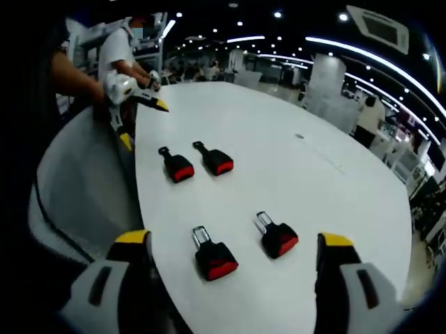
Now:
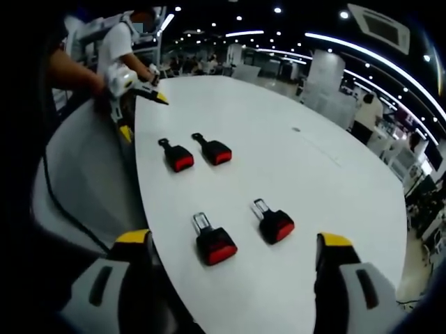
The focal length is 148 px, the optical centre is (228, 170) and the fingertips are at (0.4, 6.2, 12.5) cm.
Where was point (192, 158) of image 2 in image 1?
[193, 169]
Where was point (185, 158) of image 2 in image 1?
[185, 168]
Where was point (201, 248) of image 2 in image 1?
[200, 264]
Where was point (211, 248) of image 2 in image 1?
[211, 263]
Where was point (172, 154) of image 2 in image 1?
[172, 164]
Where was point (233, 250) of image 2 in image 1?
[233, 266]
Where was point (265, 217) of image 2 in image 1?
[268, 231]
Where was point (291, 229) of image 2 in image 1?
[295, 243]
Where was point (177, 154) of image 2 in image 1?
[177, 164]
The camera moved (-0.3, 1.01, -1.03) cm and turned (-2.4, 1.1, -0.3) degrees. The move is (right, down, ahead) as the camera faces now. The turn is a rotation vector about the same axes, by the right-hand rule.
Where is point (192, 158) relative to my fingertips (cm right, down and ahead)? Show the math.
Match in image 1: (193, 169)
Lens distortion: small
With the camera's turn undone = (193, 169) rotated by (2.4, -1.1, 0.3) degrees = (190, 163)
Disparity in y = 163 − 158 = 5 px, too small to triangulate
Depth by eye ≈ 31.6 cm
Right of the camera = (x − centre x) × depth / focal length = (192 − 228) × 31.6 / 148 = -7.7 cm
Down from the camera = (y − centre y) × depth / focal length = (158 − 170) × 31.6 / 148 = -2.6 cm
Offset = (right, down, depth) − fingertips = (-7.7, -2.6, 31.6) − (0.4, 6.2, 12.5) = (-8.1, -8.8, 19.1) cm
Between the fingers? no
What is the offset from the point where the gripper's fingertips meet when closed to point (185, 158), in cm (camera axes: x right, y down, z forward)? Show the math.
Match in image 1: (185, 168)
Lens distortion: small
With the camera's turn undone = (185, 168) rotated by (2.4, -1.1, 0.3) degrees = (182, 162)
Disparity in y = 162 − 158 = 4 px, too small to triangulate
Depth by eye ≈ 30.3 cm
Right of the camera ≈ -9.1 cm
Down from the camera ≈ -2.6 cm
Offset = (right, down, depth) − fingertips = (-9.1, -2.6, 30.3) − (0.4, 6.2, 12.5) = (-9.5, -8.8, 17.8) cm
Between the fingers? no
